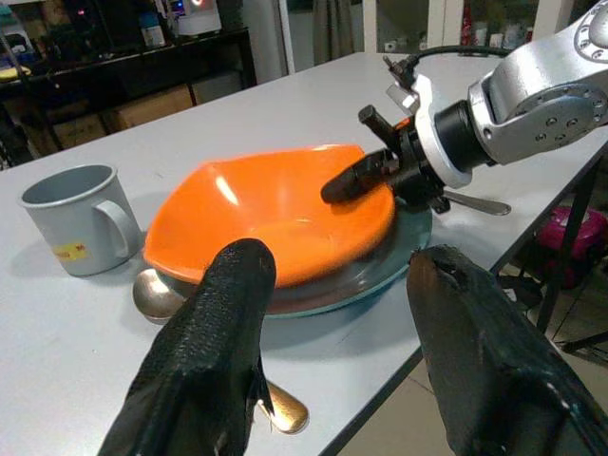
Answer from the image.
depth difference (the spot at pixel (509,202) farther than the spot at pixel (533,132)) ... 14.4 centimetres
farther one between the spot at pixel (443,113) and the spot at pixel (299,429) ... the spot at pixel (443,113)
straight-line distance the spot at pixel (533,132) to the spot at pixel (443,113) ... 6.0 centimetres
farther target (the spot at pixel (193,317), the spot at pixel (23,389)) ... the spot at pixel (23,389)
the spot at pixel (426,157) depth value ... 27.0 centimetres
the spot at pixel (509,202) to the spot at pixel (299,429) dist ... 29.3 centimetres
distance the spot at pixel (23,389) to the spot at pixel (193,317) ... 28.2 centimetres
